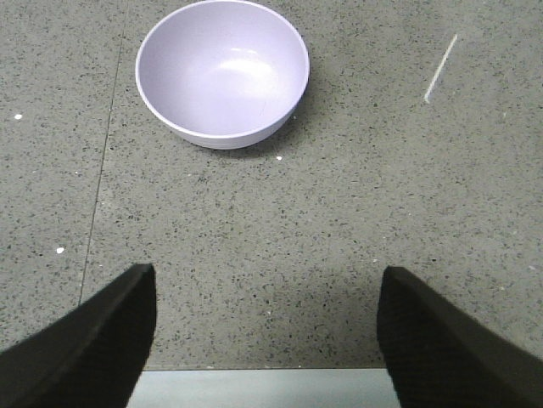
<question>Do you know how far the fingertips are from the bowl? Use centimetres. A rough figure will do.</question>
<answer>29 centimeters</answer>
